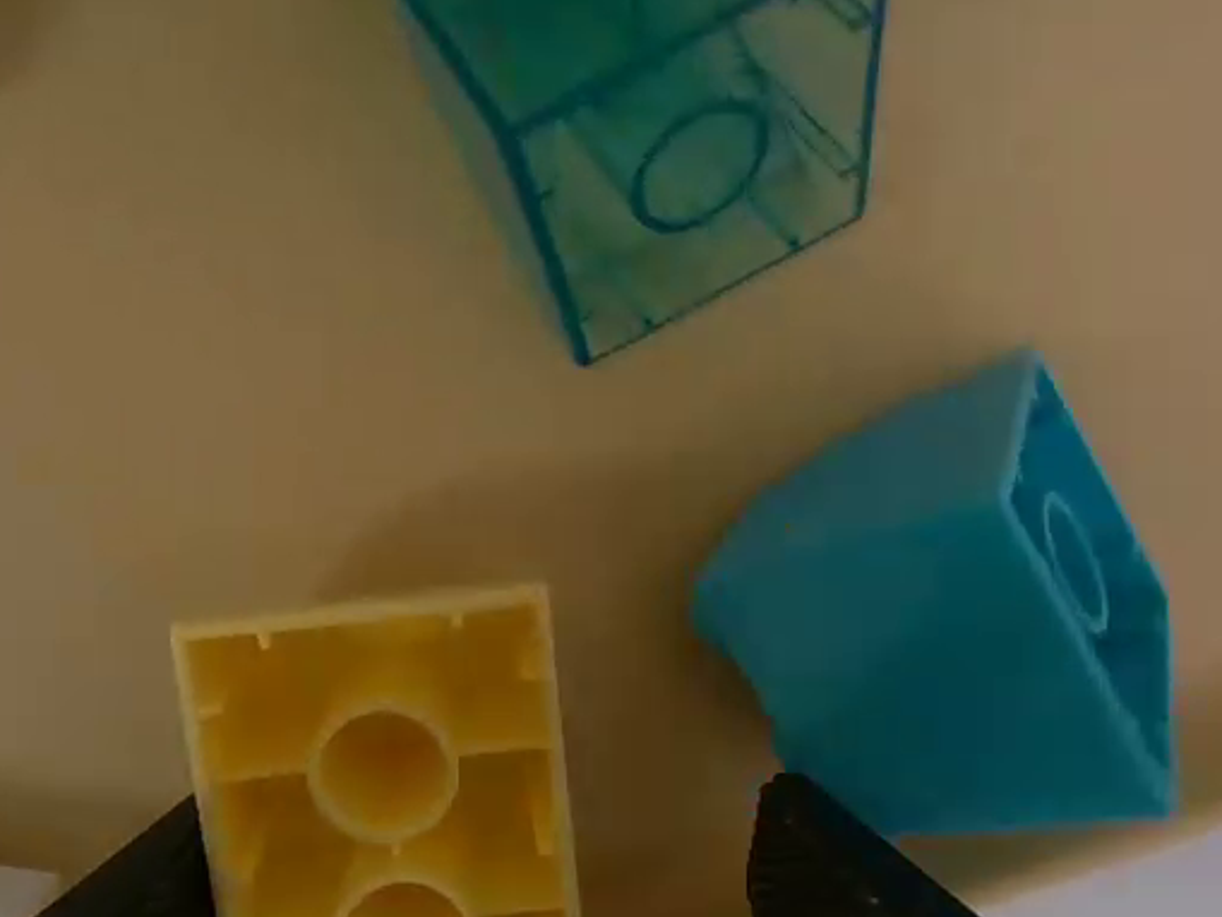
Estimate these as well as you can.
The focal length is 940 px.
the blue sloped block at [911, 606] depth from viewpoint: 0.078 meters
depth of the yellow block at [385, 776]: 0.082 meters
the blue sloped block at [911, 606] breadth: 0.041 meters
